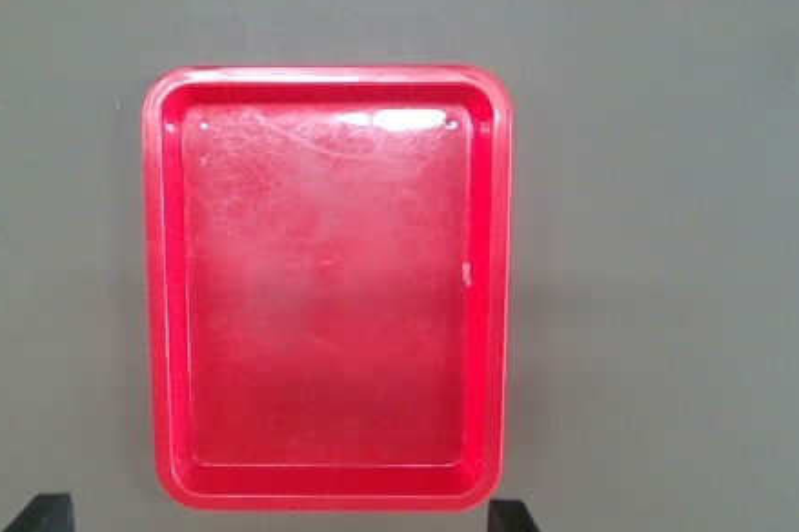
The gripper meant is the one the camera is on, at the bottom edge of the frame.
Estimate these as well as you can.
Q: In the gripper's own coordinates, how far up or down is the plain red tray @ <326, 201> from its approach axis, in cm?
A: Up by 5.9 cm
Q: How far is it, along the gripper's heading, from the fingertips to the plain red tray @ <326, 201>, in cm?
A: Approximately 38.7 cm
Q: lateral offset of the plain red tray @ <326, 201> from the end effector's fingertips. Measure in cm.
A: Right by 0.9 cm
